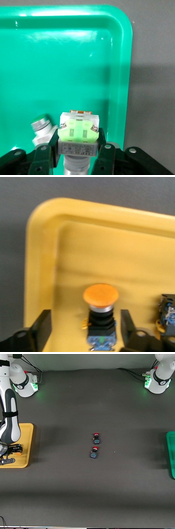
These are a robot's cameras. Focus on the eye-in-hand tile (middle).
distance from camera to the yellow tray at (x=53, y=241) (cm)? Just the number. Answer: 18.7
The yellow button at (x=101, y=317) — depth (cm)? Just the number. Answer: 19.1
How far is the point at (x=3, y=188) from where the picture was taken (cm)? Just the number. Answer: 18.4
